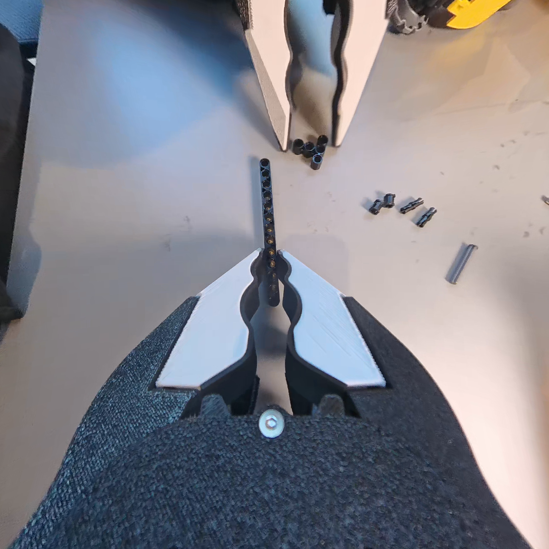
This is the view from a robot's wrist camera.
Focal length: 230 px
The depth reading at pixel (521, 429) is 14.5 cm.
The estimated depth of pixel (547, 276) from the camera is 16.2 cm.
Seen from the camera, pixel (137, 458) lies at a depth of 4.6 cm.
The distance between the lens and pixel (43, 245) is 15.6 cm.
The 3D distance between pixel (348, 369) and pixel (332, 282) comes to 9.4 cm.
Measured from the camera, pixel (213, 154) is 17.0 cm away.
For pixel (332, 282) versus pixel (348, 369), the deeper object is pixel (332, 282).
